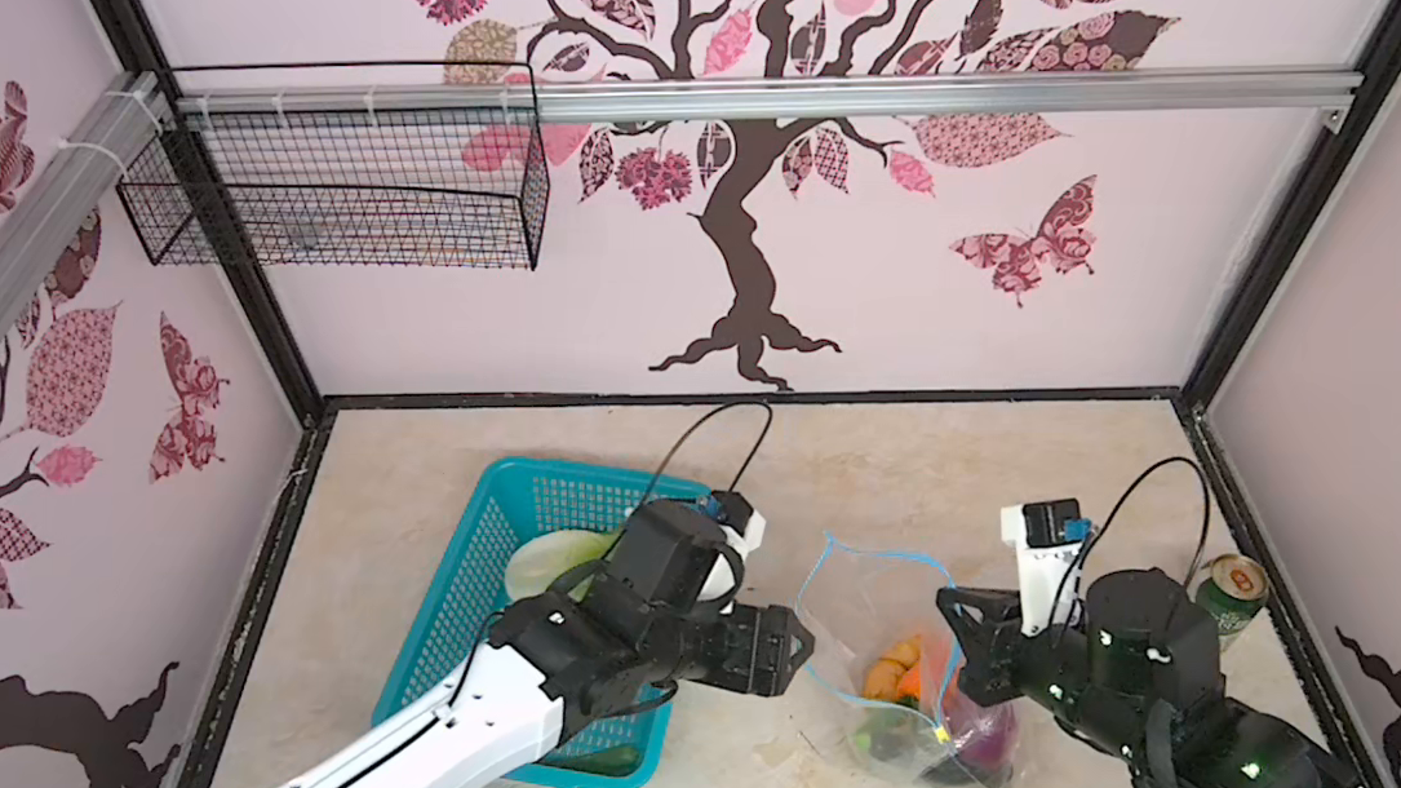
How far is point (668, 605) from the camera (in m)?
0.62
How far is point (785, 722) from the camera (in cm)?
95.1
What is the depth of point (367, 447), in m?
1.21
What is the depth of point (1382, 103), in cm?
93.0
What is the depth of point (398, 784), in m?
0.47
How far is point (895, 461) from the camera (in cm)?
117.5
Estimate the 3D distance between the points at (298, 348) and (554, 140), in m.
0.46
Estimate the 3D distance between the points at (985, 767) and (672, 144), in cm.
70.7
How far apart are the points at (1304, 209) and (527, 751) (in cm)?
100.4
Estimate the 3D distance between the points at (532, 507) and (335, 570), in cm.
24.7
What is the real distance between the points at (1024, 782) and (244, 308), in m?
1.01
